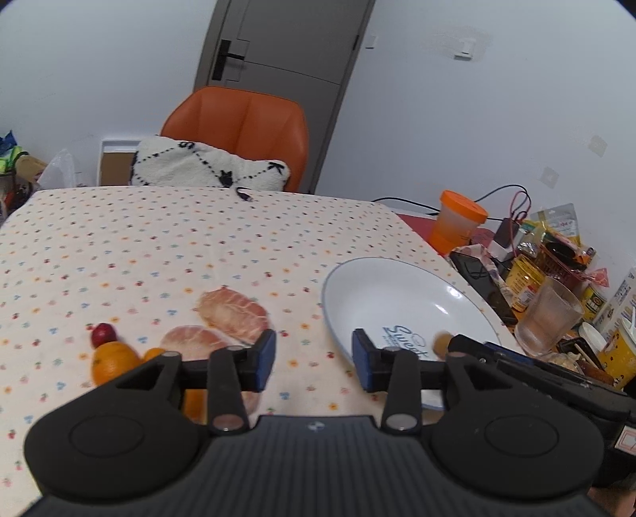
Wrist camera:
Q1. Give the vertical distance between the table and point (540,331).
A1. 3.0 centimeters

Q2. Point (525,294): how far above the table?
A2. 3.5 centimeters

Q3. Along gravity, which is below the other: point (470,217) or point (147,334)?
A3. point (147,334)

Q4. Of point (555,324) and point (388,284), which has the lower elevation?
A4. point (388,284)

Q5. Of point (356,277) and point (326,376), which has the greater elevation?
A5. point (356,277)

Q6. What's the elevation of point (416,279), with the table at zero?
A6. 3.0 centimeters

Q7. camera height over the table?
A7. 19.9 centimeters

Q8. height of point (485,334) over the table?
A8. 3.2 centimeters

